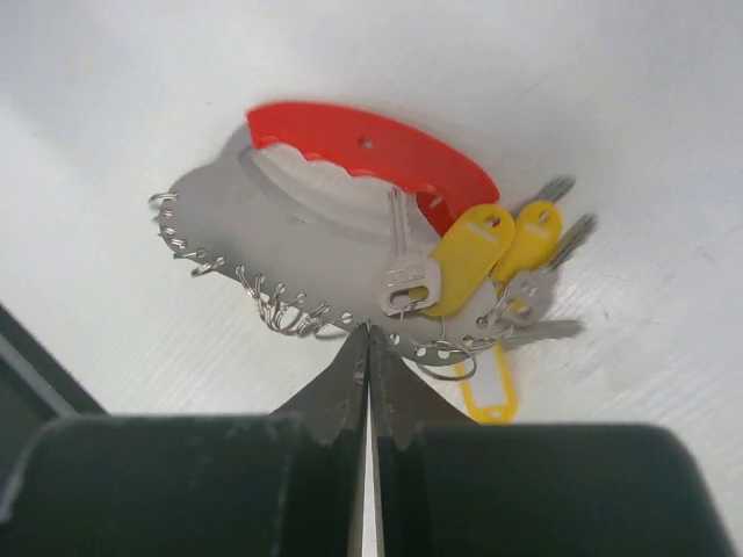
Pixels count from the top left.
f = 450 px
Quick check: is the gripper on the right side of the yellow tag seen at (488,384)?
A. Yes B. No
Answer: B.
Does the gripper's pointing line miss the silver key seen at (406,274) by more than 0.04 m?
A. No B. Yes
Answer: A.
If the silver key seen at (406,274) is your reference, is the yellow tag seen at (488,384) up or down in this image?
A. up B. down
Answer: B.
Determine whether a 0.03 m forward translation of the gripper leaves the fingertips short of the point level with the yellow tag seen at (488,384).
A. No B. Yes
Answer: A.
